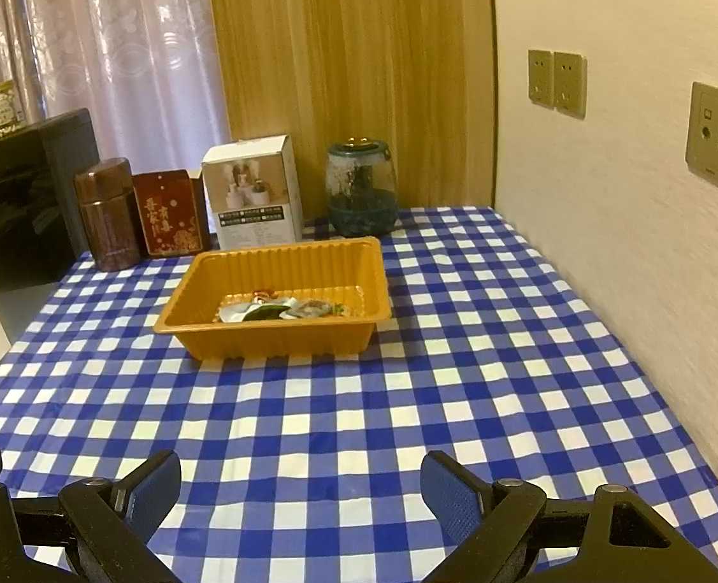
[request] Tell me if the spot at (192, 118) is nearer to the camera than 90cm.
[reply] No
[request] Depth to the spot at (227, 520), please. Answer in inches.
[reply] The camera is 14.3in from the spot at (227, 520).
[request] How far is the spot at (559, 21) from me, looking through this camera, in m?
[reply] About 0.580m from the camera.
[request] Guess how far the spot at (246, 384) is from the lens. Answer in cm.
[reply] Approximately 52.5cm.
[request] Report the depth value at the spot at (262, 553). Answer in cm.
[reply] It's about 33.4cm away.
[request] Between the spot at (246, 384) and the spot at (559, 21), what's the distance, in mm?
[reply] About 667mm.
